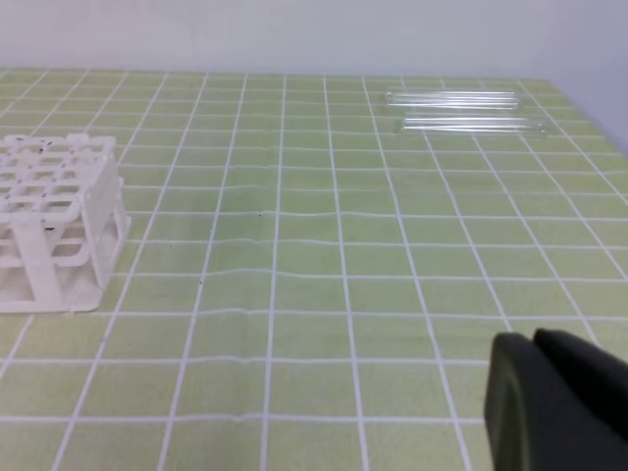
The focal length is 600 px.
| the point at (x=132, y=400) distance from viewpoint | 12 in. |
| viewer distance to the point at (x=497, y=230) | 18 in. |
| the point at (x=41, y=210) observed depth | 13 in. |
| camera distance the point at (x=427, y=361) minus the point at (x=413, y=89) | -15 in. |
